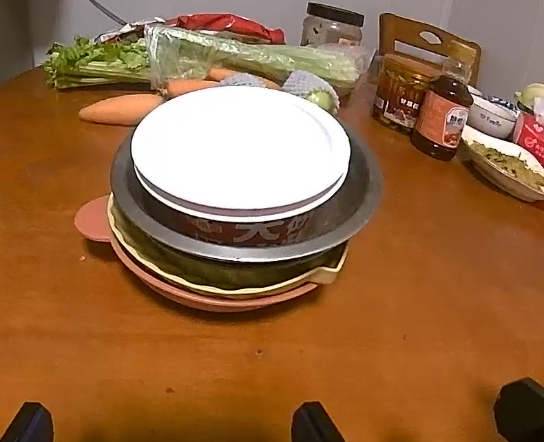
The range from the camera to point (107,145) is 14.5 inches.
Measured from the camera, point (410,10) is 57.3 inches away.
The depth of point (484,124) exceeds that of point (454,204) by 8.6 inches.
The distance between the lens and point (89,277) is 9.0 inches.
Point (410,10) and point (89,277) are 64.8 inches apart.
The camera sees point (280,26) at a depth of 56.1 inches.
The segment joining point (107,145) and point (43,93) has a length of 8.0 inches.
